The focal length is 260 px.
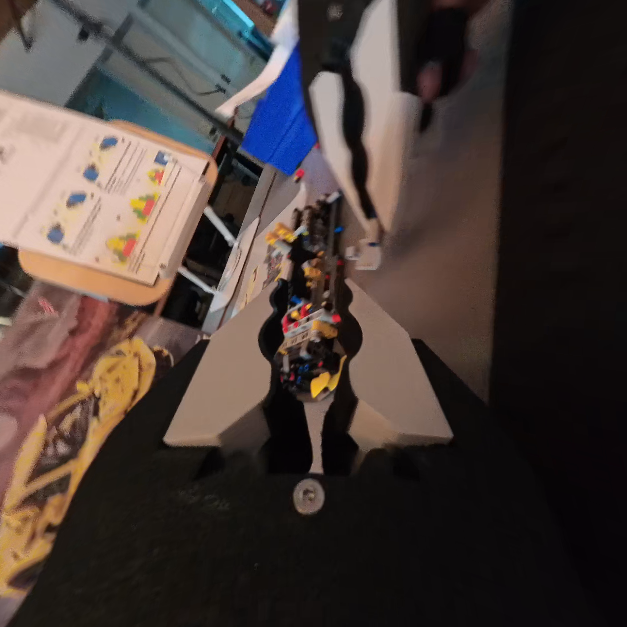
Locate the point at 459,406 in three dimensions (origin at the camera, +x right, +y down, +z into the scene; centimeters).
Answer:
(4.0, 2.5, 7.2)

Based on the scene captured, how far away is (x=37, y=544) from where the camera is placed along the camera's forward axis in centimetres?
30.3

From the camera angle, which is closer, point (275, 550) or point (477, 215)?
point (275, 550)

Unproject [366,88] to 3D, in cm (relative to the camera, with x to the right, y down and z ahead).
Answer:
(2.7, -11.4, 13.3)

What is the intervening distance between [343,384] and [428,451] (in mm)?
27

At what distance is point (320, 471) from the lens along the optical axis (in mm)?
182

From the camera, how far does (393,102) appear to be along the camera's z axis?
124 millimetres

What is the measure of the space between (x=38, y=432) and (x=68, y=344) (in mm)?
111

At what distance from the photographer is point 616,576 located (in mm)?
65

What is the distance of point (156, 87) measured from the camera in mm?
3749

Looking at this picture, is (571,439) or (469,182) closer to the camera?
(571,439)

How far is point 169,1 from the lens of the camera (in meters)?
3.92

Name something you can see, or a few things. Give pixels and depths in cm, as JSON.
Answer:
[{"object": "blue bin", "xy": [281, 129], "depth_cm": 44.6}, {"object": "chassis", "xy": [312, 325], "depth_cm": 21.4}, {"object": "wooden board", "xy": [98, 282], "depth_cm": 45.0}]

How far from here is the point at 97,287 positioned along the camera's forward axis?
0.45 metres

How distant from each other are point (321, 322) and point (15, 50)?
5.15 meters

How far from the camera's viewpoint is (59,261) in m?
0.44

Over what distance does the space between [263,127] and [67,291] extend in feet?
1.29

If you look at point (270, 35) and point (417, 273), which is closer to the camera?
point (417, 273)
